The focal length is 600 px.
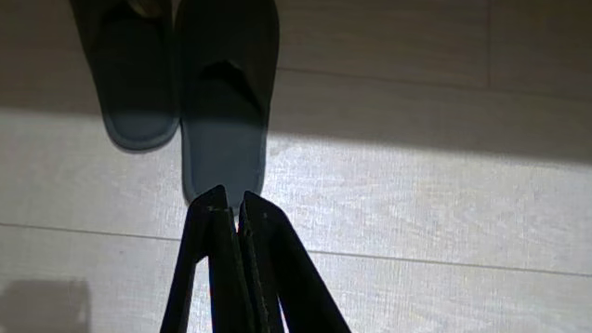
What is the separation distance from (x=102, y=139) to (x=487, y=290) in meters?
0.432

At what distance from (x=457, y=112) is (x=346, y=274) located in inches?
8.63

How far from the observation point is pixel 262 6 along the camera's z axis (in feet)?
2.128

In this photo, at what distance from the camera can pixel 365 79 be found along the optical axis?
27.03 inches

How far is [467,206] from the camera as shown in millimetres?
677

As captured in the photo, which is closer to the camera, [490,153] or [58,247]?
[58,247]

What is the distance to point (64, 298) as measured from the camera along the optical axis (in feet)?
1.841

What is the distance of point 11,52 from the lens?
0.609 m

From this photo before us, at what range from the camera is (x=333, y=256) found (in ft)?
2.068

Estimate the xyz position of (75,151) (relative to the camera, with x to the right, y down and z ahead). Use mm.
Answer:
(-228, -17, 600)

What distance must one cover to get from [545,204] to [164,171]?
41.0 cm

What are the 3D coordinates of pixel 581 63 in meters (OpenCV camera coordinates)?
(0.311, -0.110, 0.745)

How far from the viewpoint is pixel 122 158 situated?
23.97 inches

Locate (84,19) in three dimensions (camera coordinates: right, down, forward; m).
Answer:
(-0.224, -0.156, 0.625)

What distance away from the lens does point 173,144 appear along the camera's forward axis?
2.048ft

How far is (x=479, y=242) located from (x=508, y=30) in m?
0.243

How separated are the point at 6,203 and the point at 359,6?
0.437 metres

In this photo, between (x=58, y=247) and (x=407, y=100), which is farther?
(x=407, y=100)

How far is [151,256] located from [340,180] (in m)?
0.214

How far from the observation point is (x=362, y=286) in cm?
63.0
